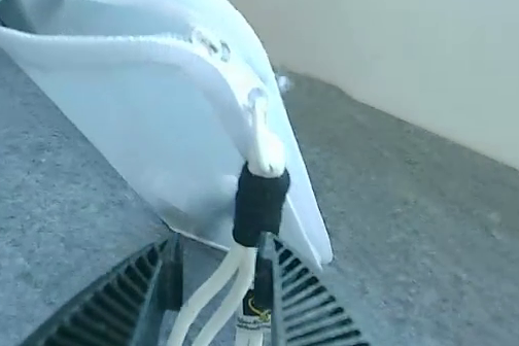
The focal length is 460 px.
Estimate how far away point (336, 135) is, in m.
0.467
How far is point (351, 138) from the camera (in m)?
0.463
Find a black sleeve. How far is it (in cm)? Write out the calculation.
Position in the image: (258, 205)
Edge pixels: (235, 202), (281, 211)
Size in pixels = √((281 - 235)² + (211 - 202)²) = 47 px
Real size ≈ 1.5 cm
Distance = focal length × real size / size in pixels = 460 × 1.5 / 47 = 14.7 cm
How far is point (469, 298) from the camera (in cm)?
30.1
